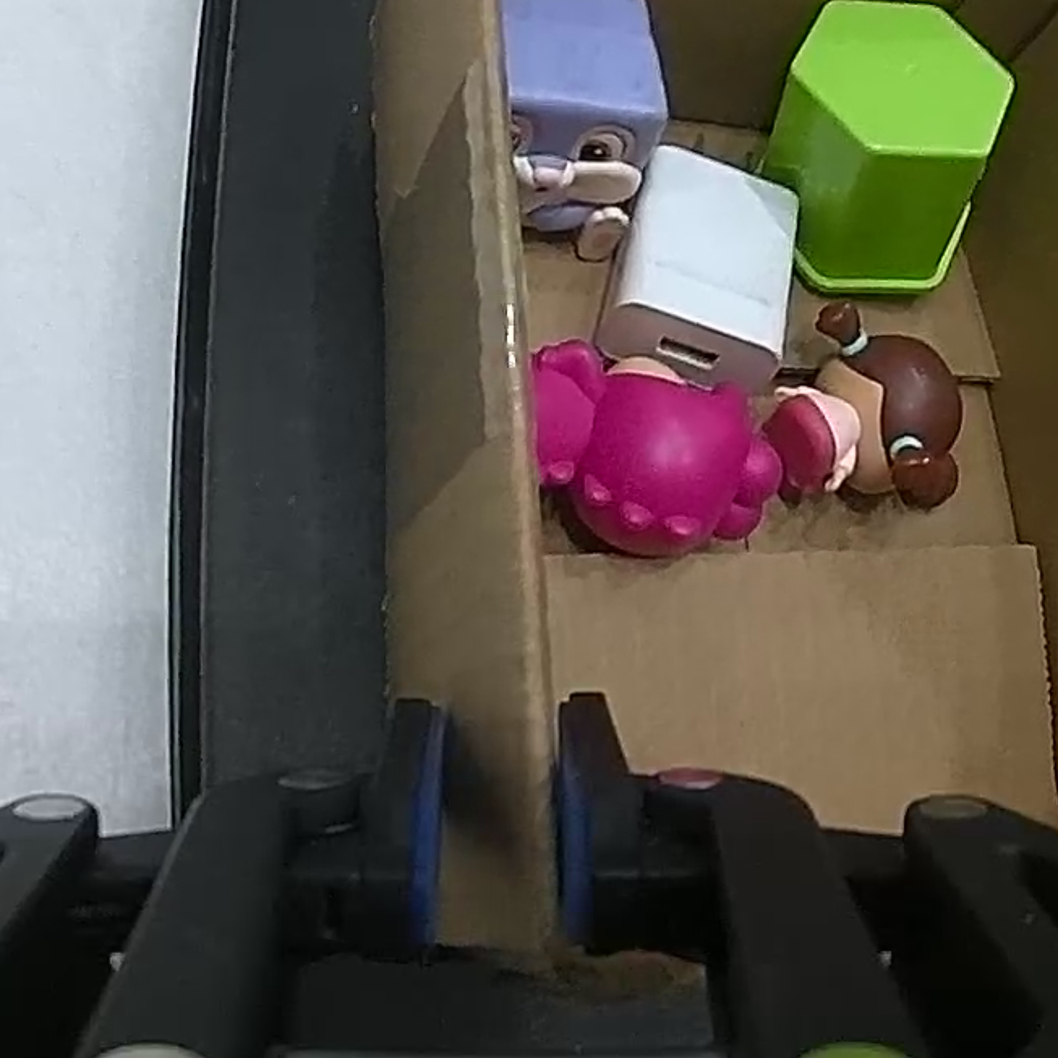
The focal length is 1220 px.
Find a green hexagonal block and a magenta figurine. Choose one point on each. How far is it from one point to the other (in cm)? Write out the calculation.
Green hexagonal block: pixel (888, 120), depth ≈ 24.1 cm
Magenta figurine: pixel (655, 457), depth ≈ 22.9 cm
Offset across the image ≈ 8.8 cm
Depth offset = 24.1 − 22.9 = 1.2 cm
Distance = √(offset across the image² + depth offset²) = √(8.8² + 1.2²) = 8.9 cm
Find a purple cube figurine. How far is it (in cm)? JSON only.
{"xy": [582, 55], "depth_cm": 23.7}
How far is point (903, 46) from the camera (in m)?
0.247
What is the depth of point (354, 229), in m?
0.271
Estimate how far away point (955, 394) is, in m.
0.255
